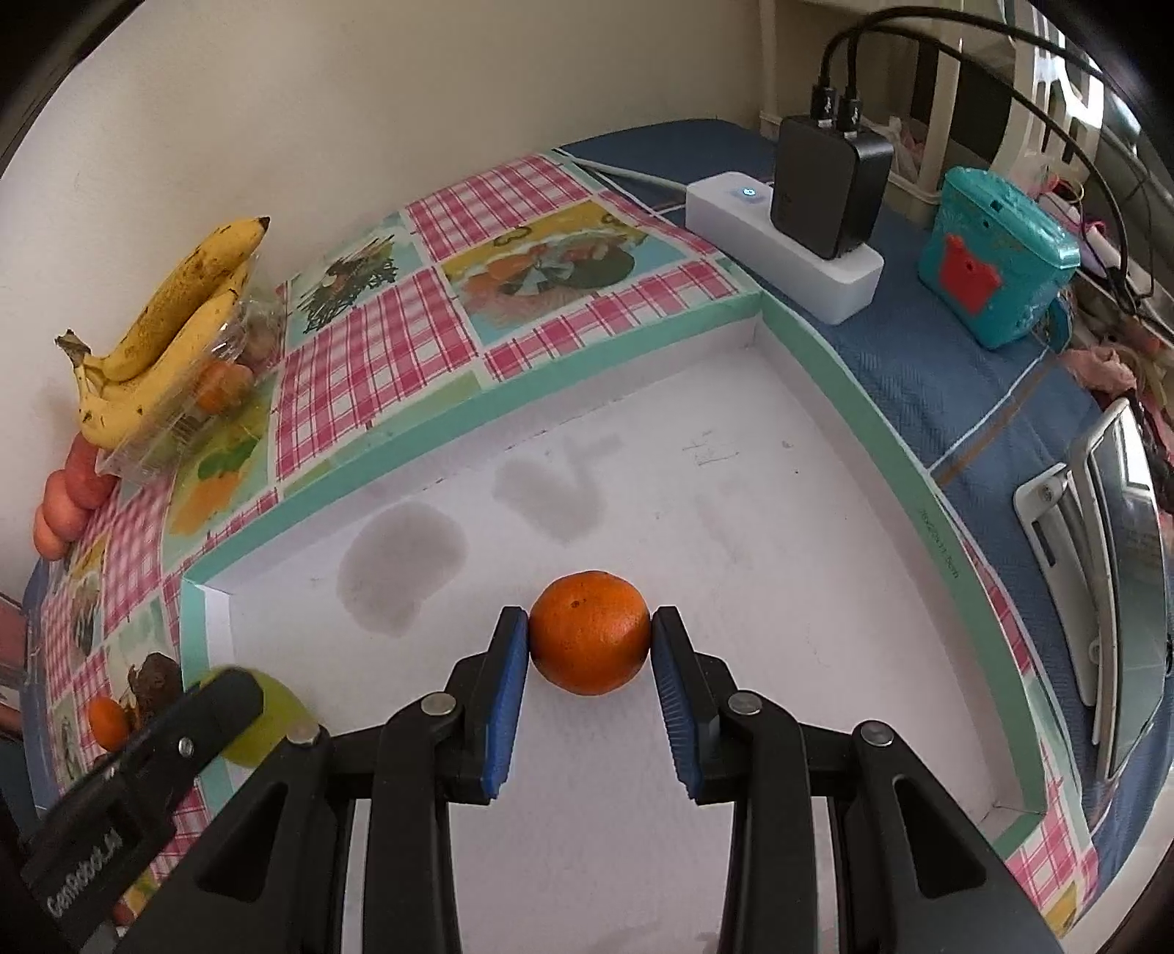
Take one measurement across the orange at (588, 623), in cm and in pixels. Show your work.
Real size ≈ 3.4 cm
Edges: (585, 572), (594, 694)
Size in pixels = sqrt((594 - 585)^2 + (694 - 572)^2) = 122 px
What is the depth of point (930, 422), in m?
0.15
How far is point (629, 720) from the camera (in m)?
0.13
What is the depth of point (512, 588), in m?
0.15
